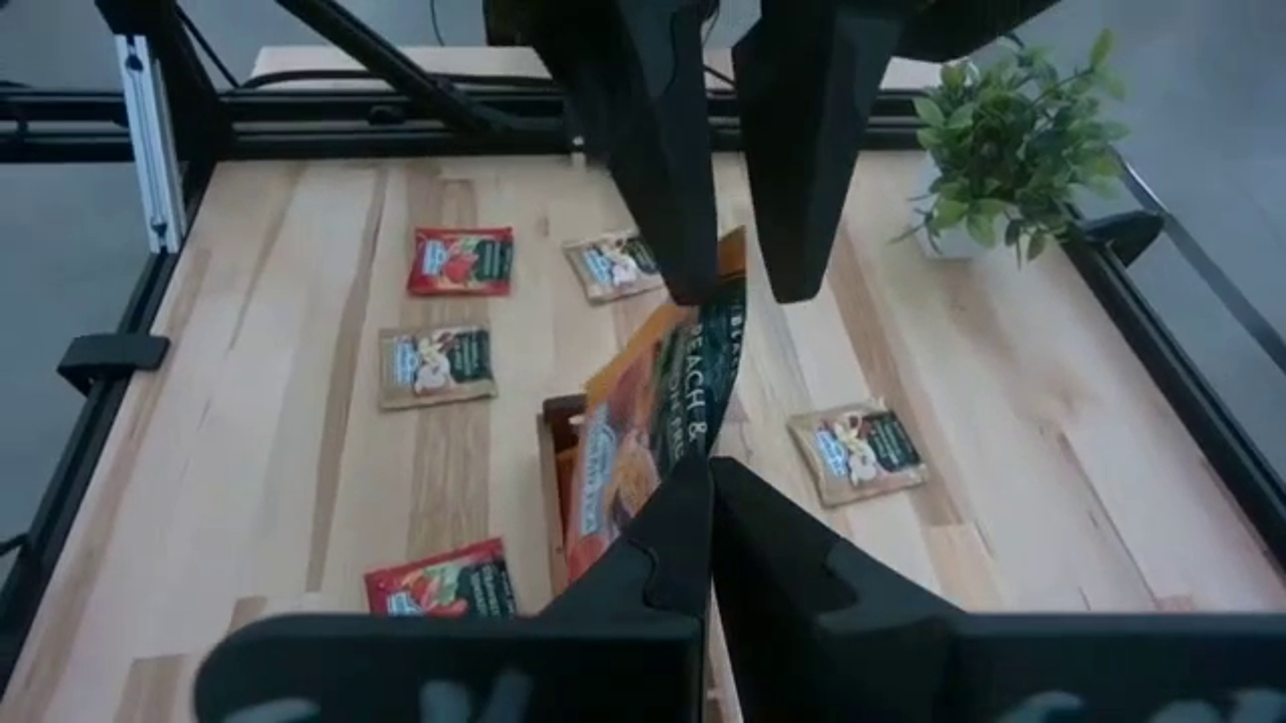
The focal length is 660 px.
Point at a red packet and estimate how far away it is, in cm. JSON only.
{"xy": [463, 264], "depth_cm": 50.0}
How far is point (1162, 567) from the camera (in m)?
0.400
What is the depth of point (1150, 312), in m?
0.500
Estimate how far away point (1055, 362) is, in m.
0.489
